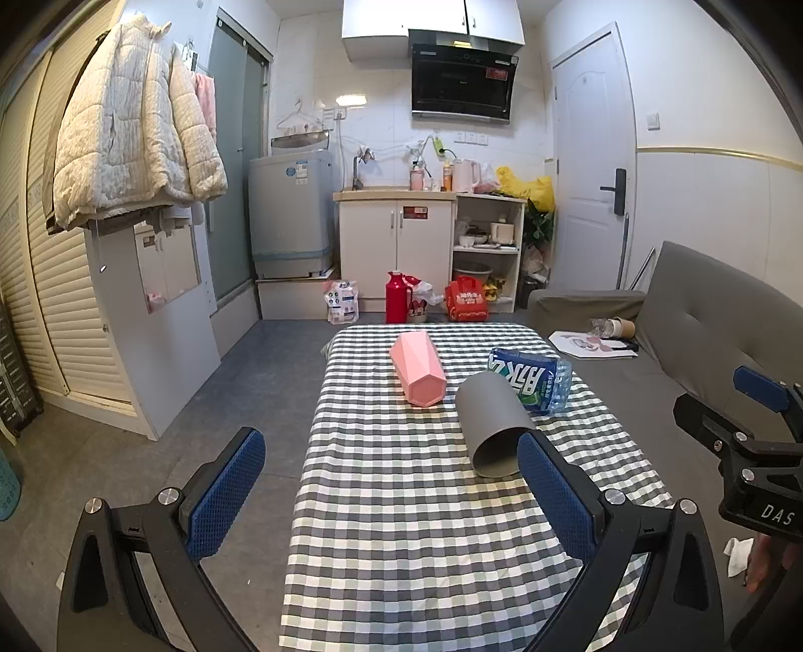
Would pulling the white cabinet near (151, 321) to the left bring it closer to the centre of the photo?
Options: yes | no

no

Someone ordered these by distance from the lens, farthest first: the grey cup near (490, 429), then the pink faceted cup near (418, 369). Is that correct or wrong?
Options: correct | wrong

wrong

